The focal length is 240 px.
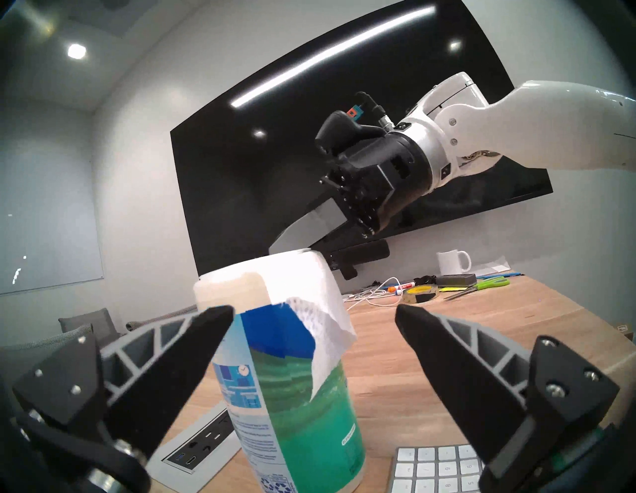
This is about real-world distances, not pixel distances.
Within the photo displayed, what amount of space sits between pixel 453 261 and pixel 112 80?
310.6 cm

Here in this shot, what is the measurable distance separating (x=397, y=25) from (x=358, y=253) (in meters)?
0.96

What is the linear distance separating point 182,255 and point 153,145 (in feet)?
2.79

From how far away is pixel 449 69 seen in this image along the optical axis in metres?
0.78

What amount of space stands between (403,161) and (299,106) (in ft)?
3.20

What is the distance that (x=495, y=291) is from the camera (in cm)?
57.4

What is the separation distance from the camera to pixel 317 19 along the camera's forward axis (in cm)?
108.8

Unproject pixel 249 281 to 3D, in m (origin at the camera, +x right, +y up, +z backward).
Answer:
(-0.044, -0.024, -0.158)

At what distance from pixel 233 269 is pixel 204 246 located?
1244 millimetres

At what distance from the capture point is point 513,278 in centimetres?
62.5

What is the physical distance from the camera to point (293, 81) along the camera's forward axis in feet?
3.35

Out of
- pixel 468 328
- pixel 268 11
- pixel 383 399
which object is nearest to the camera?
pixel 468 328

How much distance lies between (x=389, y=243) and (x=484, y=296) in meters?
0.51

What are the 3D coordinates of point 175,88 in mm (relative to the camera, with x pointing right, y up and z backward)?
(-987, 1098, -1500)

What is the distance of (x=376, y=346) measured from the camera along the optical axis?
1.556ft

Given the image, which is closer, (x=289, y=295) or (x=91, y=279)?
(x=289, y=295)

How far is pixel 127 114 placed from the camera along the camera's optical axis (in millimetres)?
1759

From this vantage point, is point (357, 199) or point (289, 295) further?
point (357, 199)

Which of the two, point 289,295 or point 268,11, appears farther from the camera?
point 268,11

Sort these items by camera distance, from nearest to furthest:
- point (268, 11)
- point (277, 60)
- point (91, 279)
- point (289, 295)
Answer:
point (289, 295)
point (277, 60)
point (268, 11)
point (91, 279)

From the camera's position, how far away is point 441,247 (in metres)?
0.97

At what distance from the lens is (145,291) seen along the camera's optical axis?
1.73 metres

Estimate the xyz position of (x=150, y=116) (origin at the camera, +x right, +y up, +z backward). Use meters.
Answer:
(-1.253, 0.968, -1.617)
